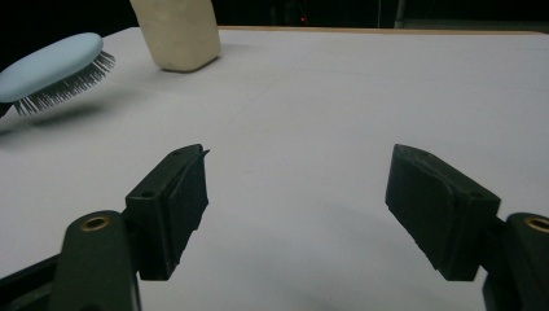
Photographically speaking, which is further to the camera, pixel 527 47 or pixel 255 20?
pixel 255 20

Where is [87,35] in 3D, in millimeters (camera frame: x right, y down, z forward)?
(-198, -127, 296)

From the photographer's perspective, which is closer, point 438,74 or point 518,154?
point 518,154

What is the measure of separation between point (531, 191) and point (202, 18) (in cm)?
37.0

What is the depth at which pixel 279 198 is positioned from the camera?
0.18 meters

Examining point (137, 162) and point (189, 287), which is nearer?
point (189, 287)

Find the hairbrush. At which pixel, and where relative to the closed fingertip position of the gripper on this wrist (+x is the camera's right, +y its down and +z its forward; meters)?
(52, 64), offset (-0.223, -0.095, 0.158)

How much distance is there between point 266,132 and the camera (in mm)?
243

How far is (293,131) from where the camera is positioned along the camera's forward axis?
24.0 centimetres

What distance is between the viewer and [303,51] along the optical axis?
39.5cm

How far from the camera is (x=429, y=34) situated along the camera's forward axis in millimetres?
395

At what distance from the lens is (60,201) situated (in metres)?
0.20

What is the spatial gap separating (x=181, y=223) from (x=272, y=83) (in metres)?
0.26

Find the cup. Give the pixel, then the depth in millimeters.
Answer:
(178, 30), 343 millimeters

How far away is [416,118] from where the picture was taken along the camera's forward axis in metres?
0.23

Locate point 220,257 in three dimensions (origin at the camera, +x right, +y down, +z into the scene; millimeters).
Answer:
(-29, 55, 153)

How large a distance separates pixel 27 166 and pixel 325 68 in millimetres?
316

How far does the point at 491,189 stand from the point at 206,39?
0.35 meters

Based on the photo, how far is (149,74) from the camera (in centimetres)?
39.7
